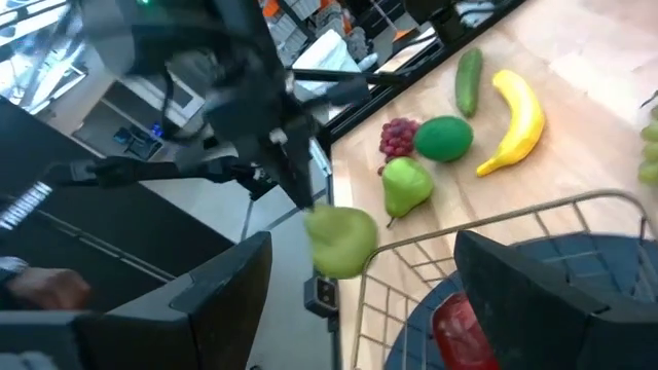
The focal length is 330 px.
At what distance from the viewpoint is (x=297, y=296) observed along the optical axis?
1873 mm

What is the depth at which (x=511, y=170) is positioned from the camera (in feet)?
1.412

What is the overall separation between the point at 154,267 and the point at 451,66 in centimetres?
209.0

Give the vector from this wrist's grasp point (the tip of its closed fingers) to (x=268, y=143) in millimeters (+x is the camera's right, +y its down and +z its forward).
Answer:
(-64, -57, 181)

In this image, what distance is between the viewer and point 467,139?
47.5cm

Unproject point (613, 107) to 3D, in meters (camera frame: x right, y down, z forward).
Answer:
(0.331, -0.093, 0.386)

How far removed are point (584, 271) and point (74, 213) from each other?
2276 mm

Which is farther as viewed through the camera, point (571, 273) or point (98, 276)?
point (98, 276)

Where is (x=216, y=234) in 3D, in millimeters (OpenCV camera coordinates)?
(-899, 376, 2620)

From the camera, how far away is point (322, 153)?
75.5 cm

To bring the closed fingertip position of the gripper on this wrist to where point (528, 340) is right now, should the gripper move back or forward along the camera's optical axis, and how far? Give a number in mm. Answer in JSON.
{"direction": "back", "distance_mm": 37}

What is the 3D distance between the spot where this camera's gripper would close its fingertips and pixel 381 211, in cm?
45.0

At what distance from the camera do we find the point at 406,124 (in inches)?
23.12

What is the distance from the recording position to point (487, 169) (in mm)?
443

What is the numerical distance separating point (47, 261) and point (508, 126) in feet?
6.867

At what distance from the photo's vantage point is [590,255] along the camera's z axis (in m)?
0.312

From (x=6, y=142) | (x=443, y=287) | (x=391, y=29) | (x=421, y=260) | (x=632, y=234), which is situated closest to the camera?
(x=632, y=234)

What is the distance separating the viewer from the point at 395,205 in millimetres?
495

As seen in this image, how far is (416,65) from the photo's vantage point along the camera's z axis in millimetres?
712

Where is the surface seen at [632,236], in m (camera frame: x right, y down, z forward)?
(0.276, 0.045, 0.300)

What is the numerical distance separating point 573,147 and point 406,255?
242mm

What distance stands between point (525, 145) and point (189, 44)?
1.284 ft

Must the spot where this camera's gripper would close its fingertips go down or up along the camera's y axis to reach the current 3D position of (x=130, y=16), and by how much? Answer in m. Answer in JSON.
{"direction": "up", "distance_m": 0.121}

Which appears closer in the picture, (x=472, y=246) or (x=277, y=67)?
(x=472, y=246)

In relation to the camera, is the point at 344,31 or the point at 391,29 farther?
the point at 391,29

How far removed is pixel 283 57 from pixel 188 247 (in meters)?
1.613

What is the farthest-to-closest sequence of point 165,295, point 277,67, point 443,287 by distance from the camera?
point 443,287, point 277,67, point 165,295
